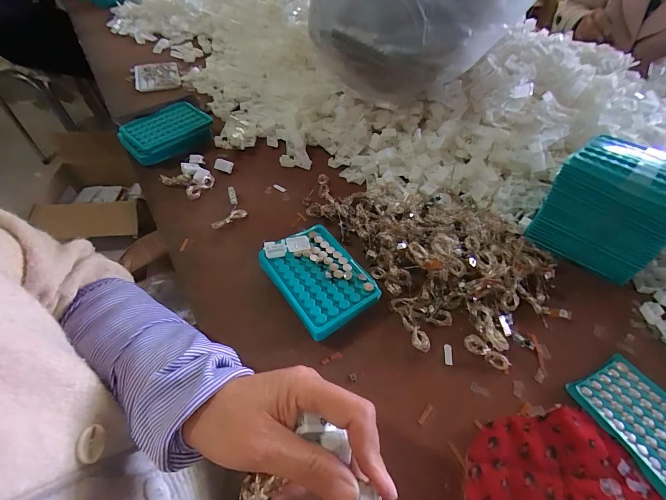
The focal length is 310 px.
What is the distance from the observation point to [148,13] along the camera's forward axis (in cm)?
104.6

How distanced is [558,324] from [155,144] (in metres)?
0.669

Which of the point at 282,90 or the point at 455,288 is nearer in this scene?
the point at 455,288

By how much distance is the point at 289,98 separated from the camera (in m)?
0.646

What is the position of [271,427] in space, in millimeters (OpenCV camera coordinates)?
(-38, 109, 195)

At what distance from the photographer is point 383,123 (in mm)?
579

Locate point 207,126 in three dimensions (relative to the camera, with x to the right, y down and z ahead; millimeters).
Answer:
(-237, -232, 592)

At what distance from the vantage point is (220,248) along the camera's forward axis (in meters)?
0.438

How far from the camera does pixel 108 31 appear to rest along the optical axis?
3.273 ft

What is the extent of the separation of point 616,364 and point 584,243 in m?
0.163

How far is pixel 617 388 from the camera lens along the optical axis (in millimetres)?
336

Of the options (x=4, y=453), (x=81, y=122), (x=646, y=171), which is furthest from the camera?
(x=81, y=122)

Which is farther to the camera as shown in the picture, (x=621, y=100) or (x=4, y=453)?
(x=621, y=100)

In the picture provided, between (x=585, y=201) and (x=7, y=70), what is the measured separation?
7.462 feet

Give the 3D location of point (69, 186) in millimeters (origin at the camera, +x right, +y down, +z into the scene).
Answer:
(-1266, -306, 1508)

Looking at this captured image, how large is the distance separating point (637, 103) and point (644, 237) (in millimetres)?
372

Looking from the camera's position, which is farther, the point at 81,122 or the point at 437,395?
the point at 81,122

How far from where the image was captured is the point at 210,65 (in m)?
0.758

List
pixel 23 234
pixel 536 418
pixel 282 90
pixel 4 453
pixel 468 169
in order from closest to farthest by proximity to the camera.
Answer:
pixel 4 453 < pixel 23 234 < pixel 536 418 < pixel 468 169 < pixel 282 90

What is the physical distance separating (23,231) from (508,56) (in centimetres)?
72.5

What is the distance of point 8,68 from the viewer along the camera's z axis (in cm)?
147.4

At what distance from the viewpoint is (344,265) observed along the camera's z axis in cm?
38.5

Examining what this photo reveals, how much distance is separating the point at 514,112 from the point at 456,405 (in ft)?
1.579
